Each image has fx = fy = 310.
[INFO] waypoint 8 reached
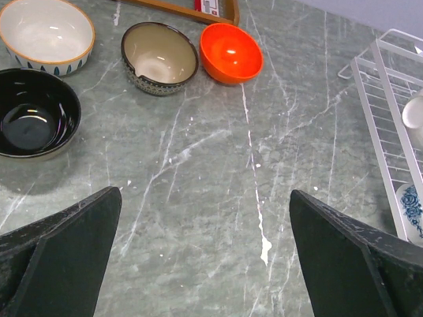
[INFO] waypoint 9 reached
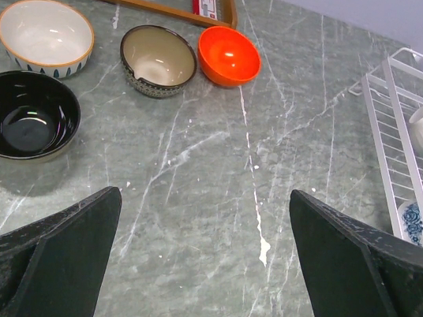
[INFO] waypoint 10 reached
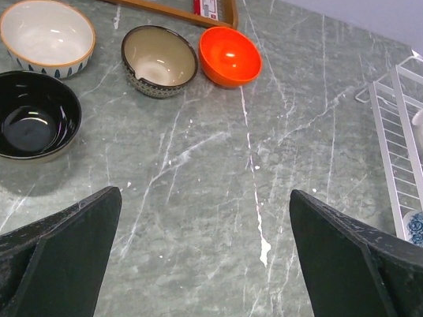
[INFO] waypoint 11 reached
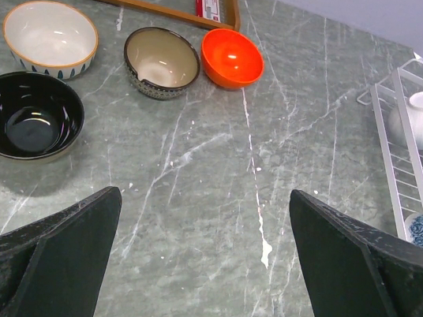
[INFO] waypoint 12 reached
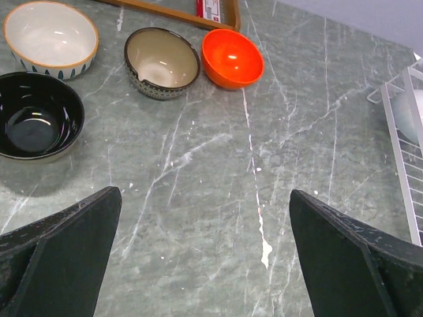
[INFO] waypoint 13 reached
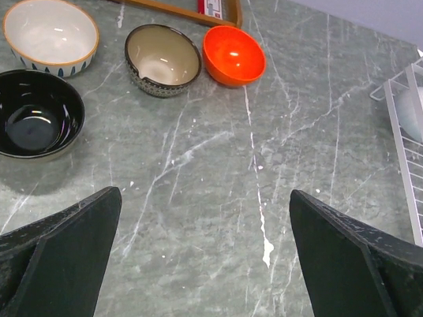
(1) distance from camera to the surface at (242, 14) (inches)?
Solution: 25.3 in
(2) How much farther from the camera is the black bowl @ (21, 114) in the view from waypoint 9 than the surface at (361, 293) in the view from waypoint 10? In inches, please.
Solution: 11.1 in
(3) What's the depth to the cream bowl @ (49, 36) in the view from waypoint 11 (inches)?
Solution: 16.8 in
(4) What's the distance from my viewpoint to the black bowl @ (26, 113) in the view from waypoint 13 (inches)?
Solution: 14.5 in
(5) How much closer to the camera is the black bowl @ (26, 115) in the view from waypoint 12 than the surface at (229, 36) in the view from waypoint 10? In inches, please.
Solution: 6.4 in
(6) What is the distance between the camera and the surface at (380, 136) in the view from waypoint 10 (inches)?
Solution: 23.2 in
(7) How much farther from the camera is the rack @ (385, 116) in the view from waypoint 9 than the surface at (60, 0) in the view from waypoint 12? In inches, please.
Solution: 8.6 in
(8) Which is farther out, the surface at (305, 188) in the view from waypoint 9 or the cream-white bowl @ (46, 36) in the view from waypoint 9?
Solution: The surface at (305, 188) in the view from waypoint 9
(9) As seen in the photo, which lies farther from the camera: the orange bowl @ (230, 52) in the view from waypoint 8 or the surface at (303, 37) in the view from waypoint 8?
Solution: The surface at (303, 37) in the view from waypoint 8
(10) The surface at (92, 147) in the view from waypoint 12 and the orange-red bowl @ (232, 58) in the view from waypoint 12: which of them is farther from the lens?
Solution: The orange-red bowl @ (232, 58) in the view from waypoint 12
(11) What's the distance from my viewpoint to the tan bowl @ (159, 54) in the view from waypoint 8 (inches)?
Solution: 18.8 in
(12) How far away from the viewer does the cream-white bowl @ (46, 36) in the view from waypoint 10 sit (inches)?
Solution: 16.7 in
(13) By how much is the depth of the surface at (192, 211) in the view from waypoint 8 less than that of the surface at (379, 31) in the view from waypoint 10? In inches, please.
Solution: 16.9 in
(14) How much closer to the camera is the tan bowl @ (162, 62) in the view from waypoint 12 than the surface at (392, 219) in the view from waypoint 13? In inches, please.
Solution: 3.0 in
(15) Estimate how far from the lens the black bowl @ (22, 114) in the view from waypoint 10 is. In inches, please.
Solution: 14.4 in
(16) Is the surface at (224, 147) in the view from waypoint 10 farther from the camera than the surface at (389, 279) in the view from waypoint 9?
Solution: Yep
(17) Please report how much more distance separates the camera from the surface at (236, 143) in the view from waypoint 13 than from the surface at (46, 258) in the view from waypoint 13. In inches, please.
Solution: 16.4 in
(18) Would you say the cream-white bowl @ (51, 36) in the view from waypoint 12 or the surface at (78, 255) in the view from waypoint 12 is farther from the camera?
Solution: The cream-white bowl @ (51, 36) in the view from waypoint 12
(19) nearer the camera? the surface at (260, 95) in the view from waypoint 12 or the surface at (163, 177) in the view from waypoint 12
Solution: The surface at (163, 177) in the view from waypoint 12
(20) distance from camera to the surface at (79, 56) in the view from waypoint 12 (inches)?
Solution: 17.2 in
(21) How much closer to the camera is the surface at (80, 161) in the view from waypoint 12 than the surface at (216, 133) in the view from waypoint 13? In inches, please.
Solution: 3.8 in
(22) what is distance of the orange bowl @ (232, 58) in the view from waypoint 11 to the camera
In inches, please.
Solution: 21.4 in
